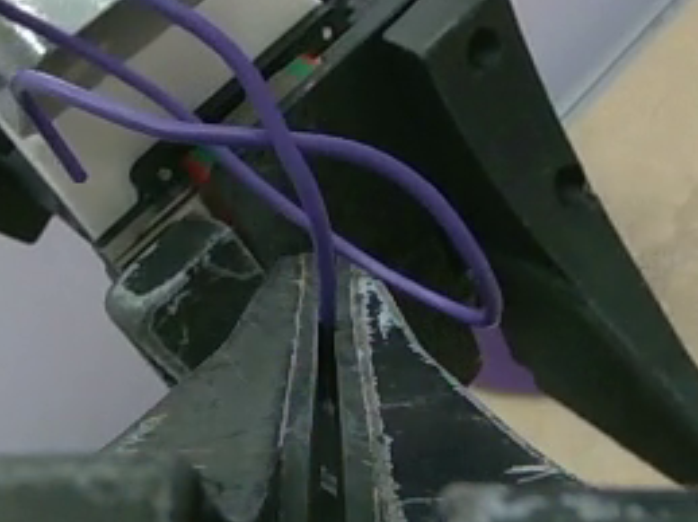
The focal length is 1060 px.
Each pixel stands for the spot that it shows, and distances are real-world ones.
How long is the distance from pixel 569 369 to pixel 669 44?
0.546 meters

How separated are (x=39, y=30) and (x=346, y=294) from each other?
0.173 feet

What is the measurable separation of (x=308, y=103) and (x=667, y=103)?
0.540 meters

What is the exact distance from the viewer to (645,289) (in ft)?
0.637

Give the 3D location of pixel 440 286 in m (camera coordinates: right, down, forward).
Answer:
(0.018, 0.005, 0.209)

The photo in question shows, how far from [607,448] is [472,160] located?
39.8 centimetres

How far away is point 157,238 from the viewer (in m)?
0.172

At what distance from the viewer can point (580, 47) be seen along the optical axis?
759 mm

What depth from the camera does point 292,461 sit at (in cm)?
8.1

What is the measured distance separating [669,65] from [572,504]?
697mm

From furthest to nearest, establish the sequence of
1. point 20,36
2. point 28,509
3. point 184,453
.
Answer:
point 20,36 → point 184,453 → point 28,509

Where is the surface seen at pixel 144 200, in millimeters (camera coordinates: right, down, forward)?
(-34, -10, 177)

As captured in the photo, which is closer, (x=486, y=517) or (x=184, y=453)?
(x=486, y=517)

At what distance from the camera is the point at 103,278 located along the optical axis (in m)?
0.627

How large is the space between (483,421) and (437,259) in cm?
11.7

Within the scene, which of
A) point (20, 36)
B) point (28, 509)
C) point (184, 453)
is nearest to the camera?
point (28, 509)

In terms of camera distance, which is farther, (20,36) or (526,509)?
(20,36)

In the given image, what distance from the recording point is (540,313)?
0.658ft

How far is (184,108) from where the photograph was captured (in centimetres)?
15.8

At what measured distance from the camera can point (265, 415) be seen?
8.9 centimetres

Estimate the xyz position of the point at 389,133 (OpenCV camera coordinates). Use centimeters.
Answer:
(0.7, -2.3, 18.6)

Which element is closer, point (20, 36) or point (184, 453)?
point (184, 453)

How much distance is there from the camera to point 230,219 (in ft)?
0.573
